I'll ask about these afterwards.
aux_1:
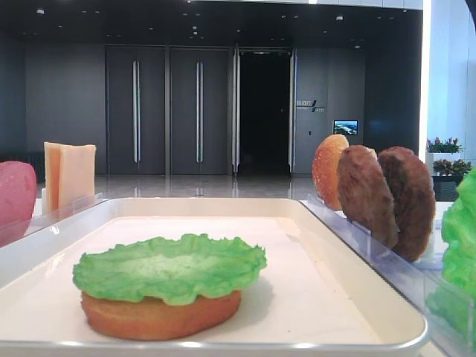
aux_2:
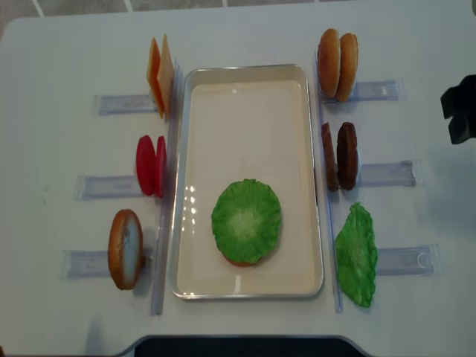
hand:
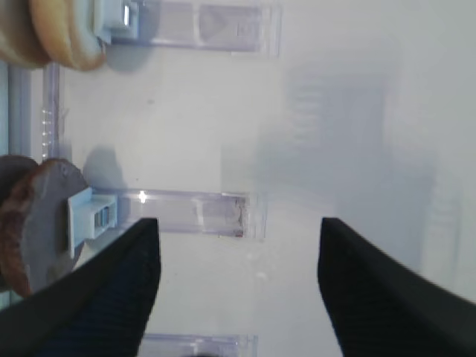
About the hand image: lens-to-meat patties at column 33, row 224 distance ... 0.211 metres
